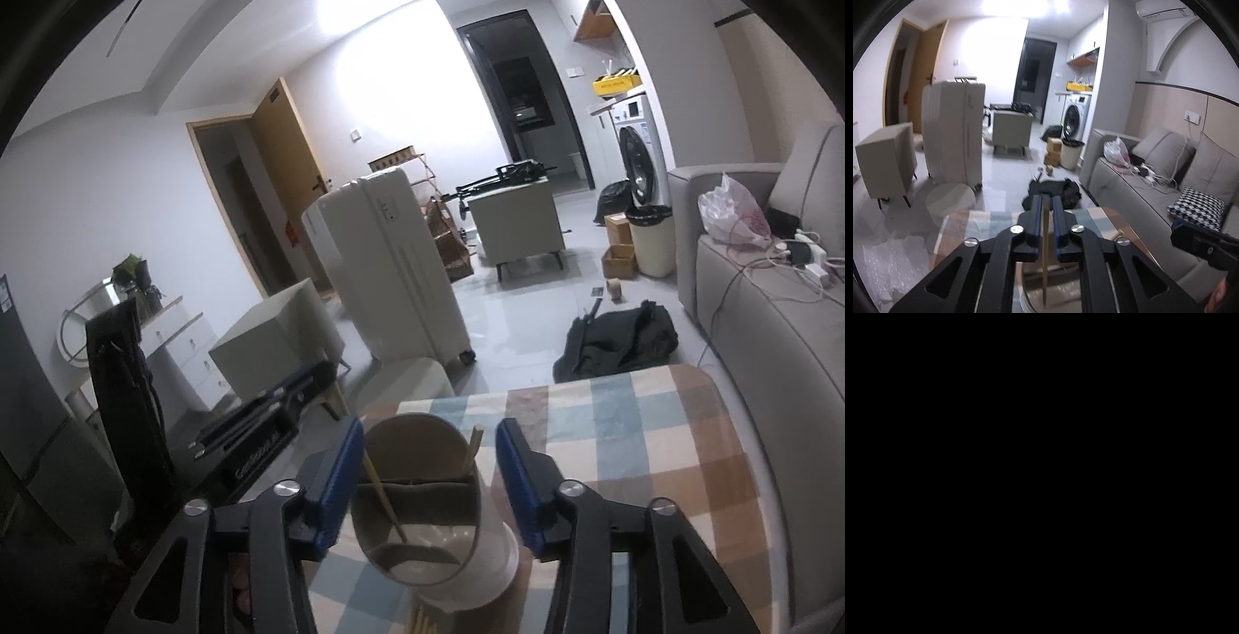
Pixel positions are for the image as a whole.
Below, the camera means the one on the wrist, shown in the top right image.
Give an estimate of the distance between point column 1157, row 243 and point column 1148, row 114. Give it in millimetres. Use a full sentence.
Measured in 3D, the distance from point column 1157, row 243 to point column 1148, row 114 is 1366 mm.
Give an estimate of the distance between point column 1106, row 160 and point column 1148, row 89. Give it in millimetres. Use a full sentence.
Measured in 3D, the distance from point column 1106, row 160 to point column 1148, row 89 is 1117 mm.
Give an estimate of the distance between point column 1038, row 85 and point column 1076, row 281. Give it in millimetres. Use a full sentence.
Measured in 3D, the distance from point column 1038, row 85 to point column 1076, row 281 is 3465 mm.
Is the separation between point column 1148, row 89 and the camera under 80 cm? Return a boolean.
False
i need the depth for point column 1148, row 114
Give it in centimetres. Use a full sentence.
Point column 1148, row 114 is at a depth of 127.6 cm.
